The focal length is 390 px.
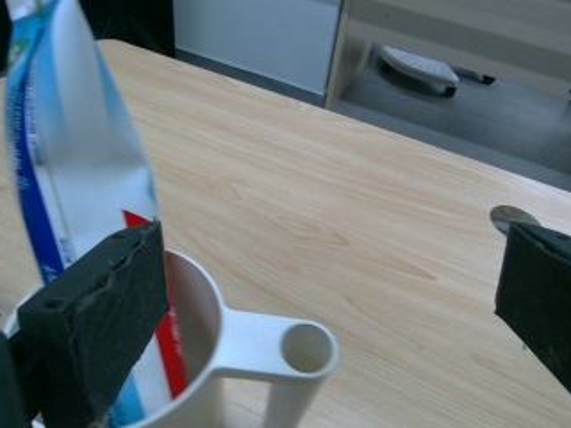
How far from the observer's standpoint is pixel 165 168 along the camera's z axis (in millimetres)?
354

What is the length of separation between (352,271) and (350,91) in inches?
61.90

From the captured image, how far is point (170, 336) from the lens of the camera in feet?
0.461

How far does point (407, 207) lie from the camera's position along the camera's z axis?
0.350 m

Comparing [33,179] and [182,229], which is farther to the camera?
[182,229]

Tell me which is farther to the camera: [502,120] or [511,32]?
[502,120]

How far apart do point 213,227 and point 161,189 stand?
2.47 inches

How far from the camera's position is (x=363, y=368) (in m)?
0.238

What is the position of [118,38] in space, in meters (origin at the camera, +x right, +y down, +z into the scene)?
(-0.591, -0.625, 1.391)

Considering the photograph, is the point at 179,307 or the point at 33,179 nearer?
the point at 33,179

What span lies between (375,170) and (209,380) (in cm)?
29.3

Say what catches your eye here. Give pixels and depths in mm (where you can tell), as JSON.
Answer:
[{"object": "tube", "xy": [74, 170], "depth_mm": 127}, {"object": "disc", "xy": [513, 214]}, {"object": "cup", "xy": [198, 357]}]

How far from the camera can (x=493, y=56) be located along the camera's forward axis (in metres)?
1.225

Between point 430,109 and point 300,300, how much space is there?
5.392 ft

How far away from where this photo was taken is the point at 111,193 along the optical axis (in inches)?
5.33

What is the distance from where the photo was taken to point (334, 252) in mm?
303

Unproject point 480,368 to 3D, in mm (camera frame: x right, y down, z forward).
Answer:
(127, 100, 246)

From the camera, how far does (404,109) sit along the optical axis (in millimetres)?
1667
